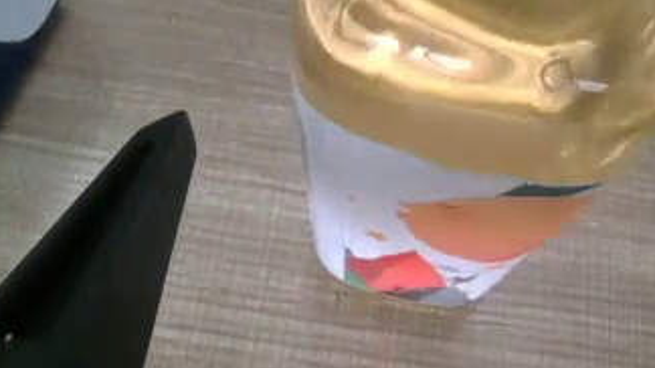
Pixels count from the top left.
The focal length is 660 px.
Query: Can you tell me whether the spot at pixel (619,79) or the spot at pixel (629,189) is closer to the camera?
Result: spot at pixel (619,79)
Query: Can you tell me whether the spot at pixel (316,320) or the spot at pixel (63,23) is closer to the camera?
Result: spot at pixel (316,320)
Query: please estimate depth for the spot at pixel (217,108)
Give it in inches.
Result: 9.5
